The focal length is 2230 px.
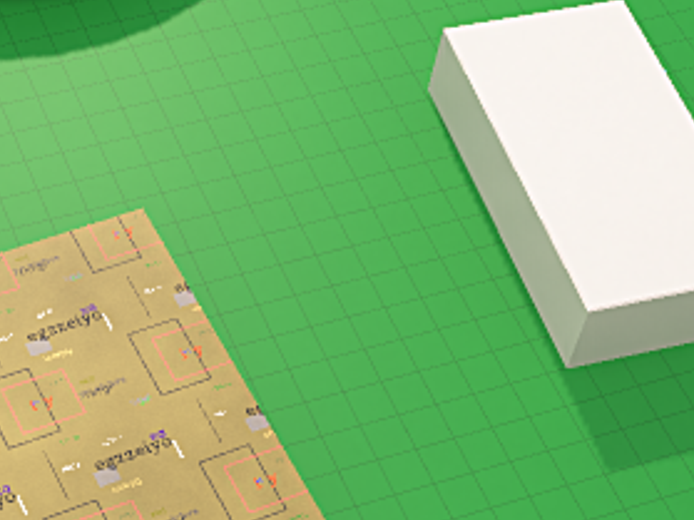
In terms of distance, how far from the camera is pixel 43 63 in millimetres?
856

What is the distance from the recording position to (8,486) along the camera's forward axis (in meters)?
0.72

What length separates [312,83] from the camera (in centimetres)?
87.0

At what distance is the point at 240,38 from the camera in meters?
0.88

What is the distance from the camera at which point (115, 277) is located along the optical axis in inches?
30.69
